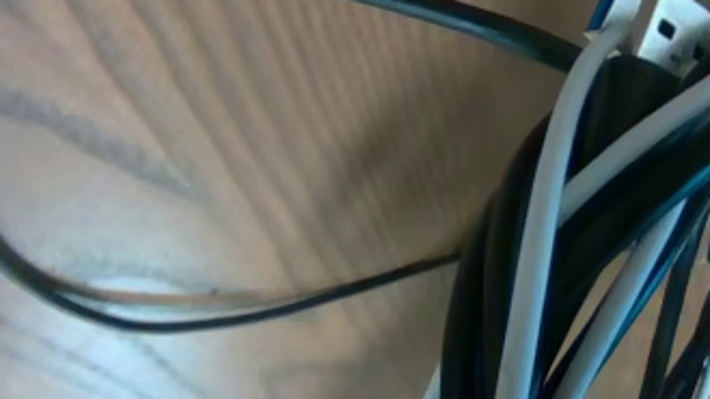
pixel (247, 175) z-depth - 0.23 m
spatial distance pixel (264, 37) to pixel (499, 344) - 0.12 m
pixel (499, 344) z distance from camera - 0.08 m
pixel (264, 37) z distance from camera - 0.18 m
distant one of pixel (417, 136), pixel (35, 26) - pixel (417, 136)
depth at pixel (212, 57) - 0.18 m
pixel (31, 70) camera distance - 0.17 m
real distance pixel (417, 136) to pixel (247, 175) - 0.06 m
